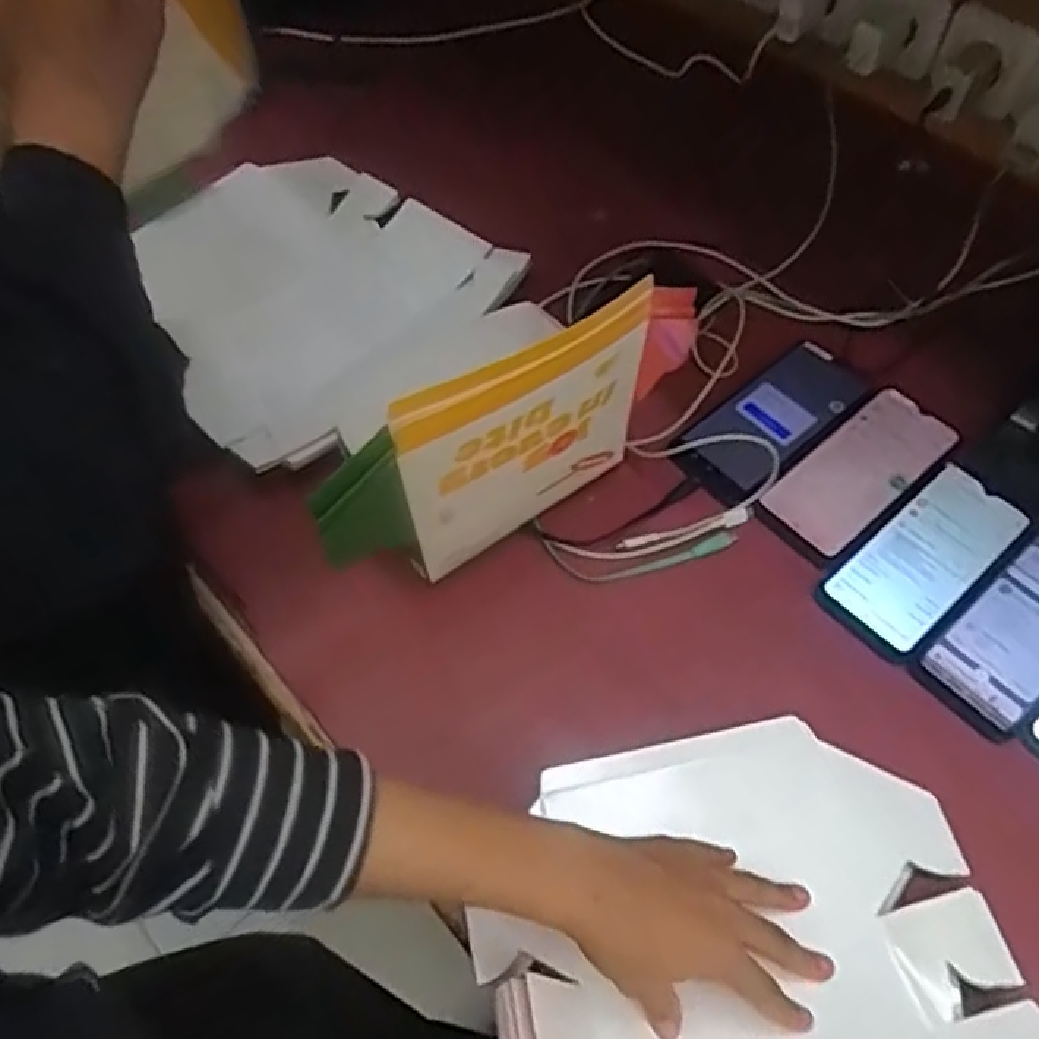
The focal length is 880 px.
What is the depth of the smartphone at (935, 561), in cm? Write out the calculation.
Edges: (985, 488), (853, 629)
True span across the view: about 13.8 cm
Apparent span = sqrt((985 - 853)^2 + (629 - 488)^2) = 193 px
Distance = focal length * true span / apparent span = 880 * 13.8 / 193 = 62.9 cm
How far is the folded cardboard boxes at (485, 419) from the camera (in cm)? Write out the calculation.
Edges: (325, 551), (693, 311)
True span across the view: about 28.3 cm
Apparent span = sqrt((693 - 325)^2 + (551 - 311)^2) = 439 px
Distance = focal length * true span / apparent span = 880 * 28.3 / 439 = 56.7 cm
